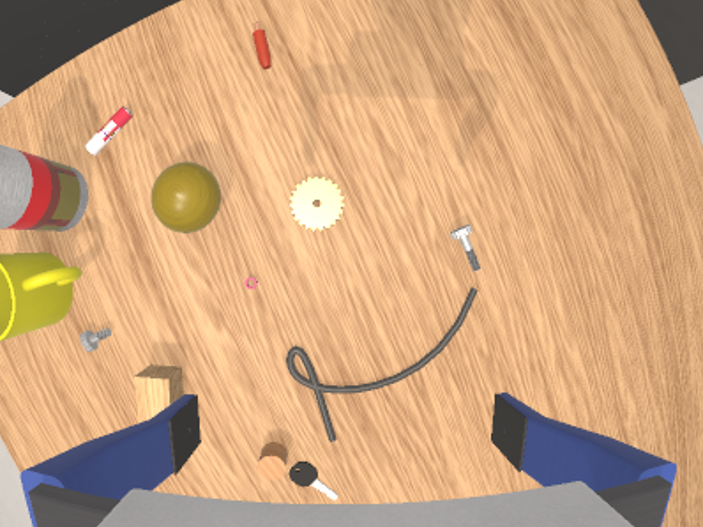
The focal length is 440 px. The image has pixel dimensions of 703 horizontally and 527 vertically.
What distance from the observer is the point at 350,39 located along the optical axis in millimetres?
359

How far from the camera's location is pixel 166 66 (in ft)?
1.134

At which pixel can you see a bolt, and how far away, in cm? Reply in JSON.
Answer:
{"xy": [467, 244], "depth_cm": 36.1}

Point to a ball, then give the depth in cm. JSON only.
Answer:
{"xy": [186, 197], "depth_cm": 29.9}

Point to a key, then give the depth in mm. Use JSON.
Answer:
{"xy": [309, 478], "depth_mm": 369}

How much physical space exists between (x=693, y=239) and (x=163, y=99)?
58.0cm

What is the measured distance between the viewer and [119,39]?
1.115 feet

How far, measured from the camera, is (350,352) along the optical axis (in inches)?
14.58

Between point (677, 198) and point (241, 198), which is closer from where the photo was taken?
point (241, 198)

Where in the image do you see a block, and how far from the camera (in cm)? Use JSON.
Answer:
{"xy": [158, 389], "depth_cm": 31.9}

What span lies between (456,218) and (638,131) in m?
0.243

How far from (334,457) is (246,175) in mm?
262

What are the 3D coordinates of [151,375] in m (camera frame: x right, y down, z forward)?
(-0.164, 0.092, 0.324)

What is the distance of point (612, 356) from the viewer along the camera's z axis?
15.52 inches

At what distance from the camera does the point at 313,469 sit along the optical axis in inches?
14.52

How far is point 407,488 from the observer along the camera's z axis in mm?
381

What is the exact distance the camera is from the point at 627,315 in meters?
0.394

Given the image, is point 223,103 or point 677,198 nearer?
point 223,103

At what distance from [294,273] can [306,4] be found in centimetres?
24.8

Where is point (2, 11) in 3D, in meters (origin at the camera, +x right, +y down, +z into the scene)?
(-0.495, -0.366, 0.409)

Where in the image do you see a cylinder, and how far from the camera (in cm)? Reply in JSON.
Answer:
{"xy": [272, 460], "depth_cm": 34.1}

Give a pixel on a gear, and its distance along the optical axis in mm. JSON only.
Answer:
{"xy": [311, 195], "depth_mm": 352}
